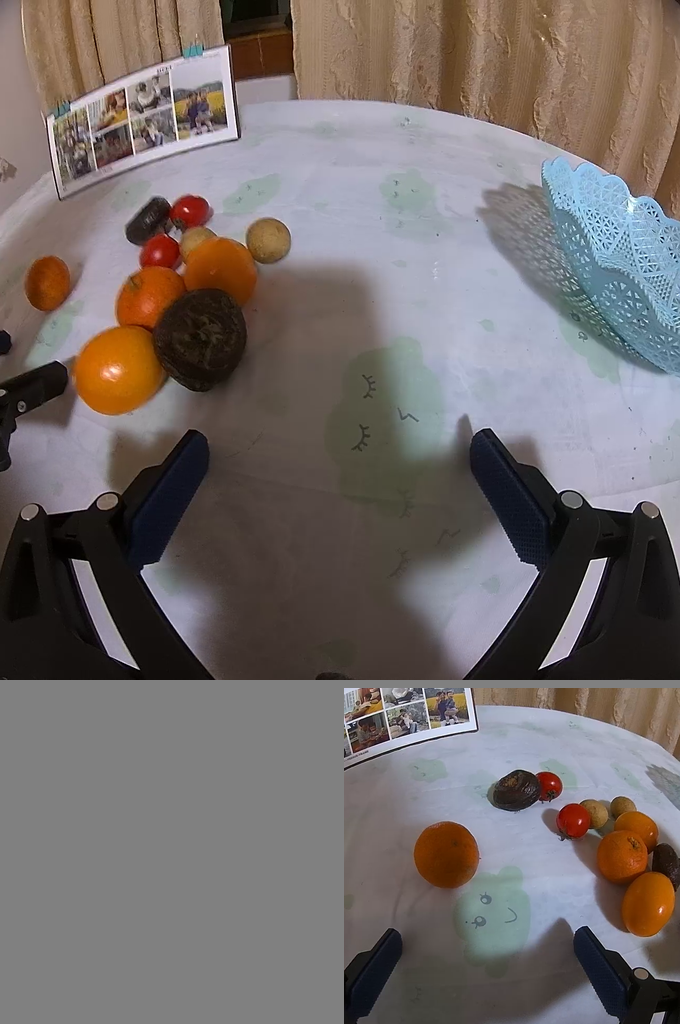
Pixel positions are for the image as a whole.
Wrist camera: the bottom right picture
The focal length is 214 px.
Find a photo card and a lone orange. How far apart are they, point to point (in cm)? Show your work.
Photo card: pixel (386, 718), depth ≈ 24.2 cm
Lone orange: pixel (446, 855), depth ≈ 11.4 cm
Gap across the image ≈ 26.3 cm
Depth gap = 24.2 − 11.4 = 12.8 cm
Distance = √(gap across the image² + depth gap²) = √(26.3² + 12.8²) = 29.2 cm
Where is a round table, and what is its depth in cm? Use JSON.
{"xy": [524, 986], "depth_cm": 10.0}
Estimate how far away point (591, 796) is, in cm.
20.2
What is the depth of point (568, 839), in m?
0.163
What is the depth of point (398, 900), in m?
0.129
